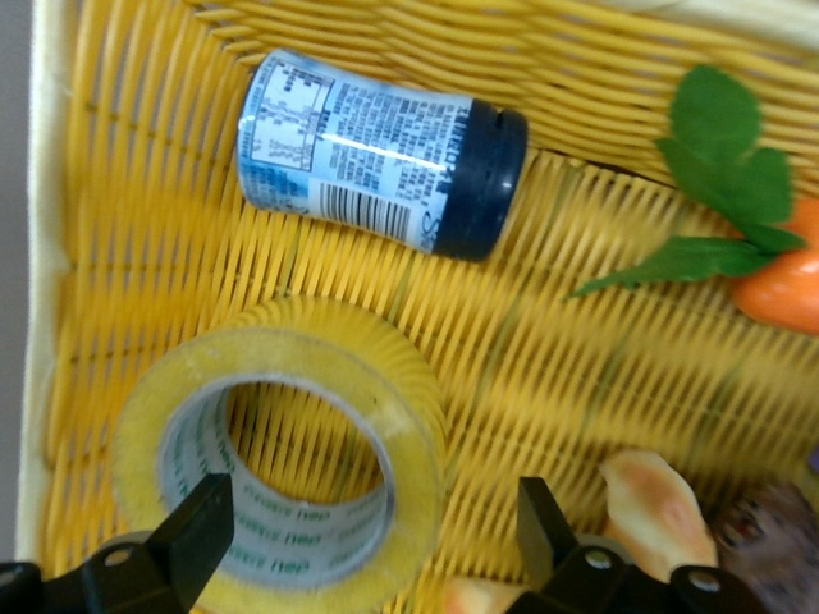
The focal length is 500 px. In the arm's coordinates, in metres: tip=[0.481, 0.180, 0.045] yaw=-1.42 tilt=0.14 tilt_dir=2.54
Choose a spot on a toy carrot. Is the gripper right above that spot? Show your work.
Toy carrot: pixel (781, 282)
Where the gripper would land: (380, 489)
Gap right in the picture ≈ 0.123 m
Gap up in the picture ≈ 0.068 m
Picture right, in the arm's axes = (cos(yaw), sin(yaw)) = (cos(-1.42), sin(-1.42)) = (0.150, -0.989)
Picture up, in the arm's axes = (-sin(yaw), cos(yaw)) = (0.989, 0.150)
Move = gap right × picture right + gap up × picture up = 0.123 × (0.150, -0.989) + 0.068 × (0.989, 0.150) = (0.086, -0.111) m
New position = tip + move = (0.481, 0.180) + (0.086, -0.111) = (0.567, 0.069) m
Distance to move = √(0.086² + (-0.111)²) = 0.140 m
Lined up (within 0.02 m)? 0.140 ≥ 0.02, so no
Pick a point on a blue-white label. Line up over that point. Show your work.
Blue-white label: pixel (383, 155)
Where the gripper would land: (380, 489)
Gap right in the picture ≈ 0.004 m
Gap up in the picture ≈ 0.106 m
Picture right, in the arm's axes = (cos(yaw), sin(yaw)) = (cos(-1.42), sin(-1.42)) = (0.150, -0.989)
Picture up, in the arm's axes = (-sin(yaw), cos(yaw)) = (0.989, 0.150)
Move = gap right × picture right + gap up × picture up = 0.004 × (0.150, -0.989) + 0.106 × (0.989, 0.150) = (0.105, 0.012) m
New position = tip + move = (0.481, 0.180) + (0.105, 0.012) = (0.586, 0.192) m
Distance to move = √(0.105² + 0.012²) = 0.106 m
Lined up to begin with (within 0.02 m)? 0.106 ≥ 0.02, so no
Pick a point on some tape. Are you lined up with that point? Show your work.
Tape: pixel (417, 427)
Where the gripper would land: (380, 489)
Gap right in the picture ≈ 0.013 m
Gap up in the picture ≈ 0.024 m
Picture right, in the arm's axes = (cos(yaw), sin(yaw)) = (cos(-1.42), sin(-1.42)) = (0.150, -0.989)
Picture up, in the arm's axes = (-sin(yaw), cos(yaw)) = (0.989, 0.150)
Move = gap right × picture right + gap up × picture up = 0.013 × (0.150, -0.989) + 0.024 × (0.989, 0.150) = (0.026, -0.009) m
New position = tip + move = (0.481, 0.180) + (0.026, -0.009) = (0.507, 0.171) m
Distance to move = √(0.026² + (-0.009)²) = 0.028 m
Lined up (within 0.02 m)? 0.028 ≥ 0.02, so no
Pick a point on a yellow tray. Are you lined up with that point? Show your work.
Yellow tray: pixel (576, 243)
Where the gripper would land: (380, 489)
Gap right in the picture ≈ 0.068 m
Gap up in the picture ≈ 0.078 m
Picture right, in the arm's axes = (cos(yaw), sin(yaw)) = (cos(-1.42), sin(-1.42)) = (0.150, -0.989)
Picture up, in the arm's axes = (-sin(yaw), cos(yaw)) = (0.989, 0.150)
Move = gap right × picture right + gap up × picture up = 0.068 × (0.150, -0.989) + 0.078 × (0.989, 0.150) = (0.087, -0.056) m
New position = tip + move = (0.481, 0.180) + (0.087, -0.056) = (0.568, 0.124) m
Distance to move = √(0.087² + (-0.056)²) = 0.103 m
Lined up (within 0.02 m)? 0.103 ≥ 0.02, so no
